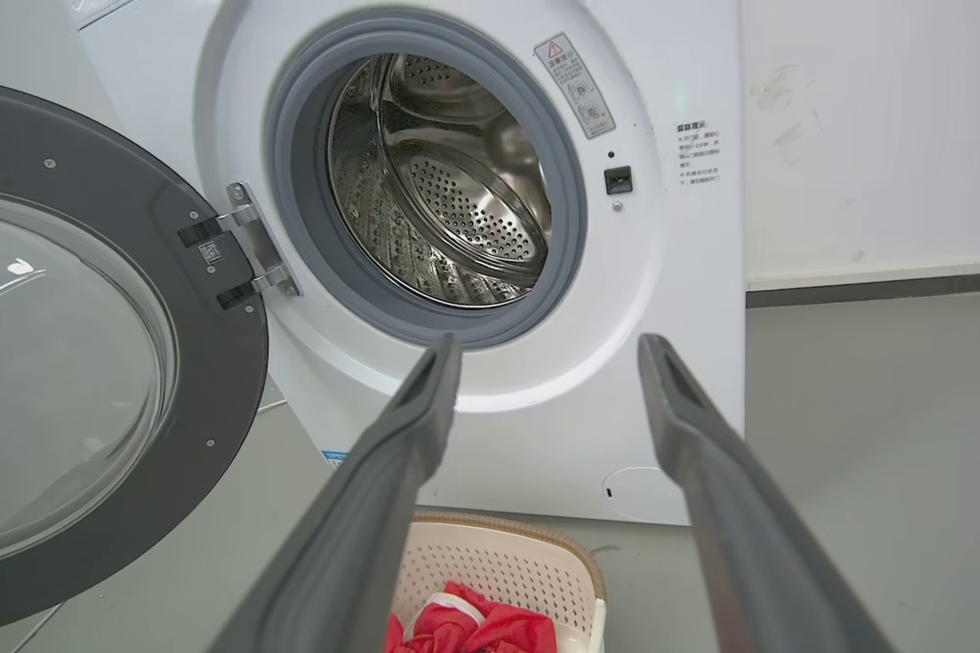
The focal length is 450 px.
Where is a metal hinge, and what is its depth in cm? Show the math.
Location: (240, 220)
Endpoints: (226, 193), (275, 287)
Apparent span = √((275 - 226)² + (287 - 193)²) = 106 px
Real span ≈ 11.6 cm
Depth = focal length × real span / apparent span = 450 × 11.6 / 106 = 49.2 cm
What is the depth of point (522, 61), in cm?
36.1
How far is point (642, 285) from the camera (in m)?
0.431
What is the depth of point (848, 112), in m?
0.796
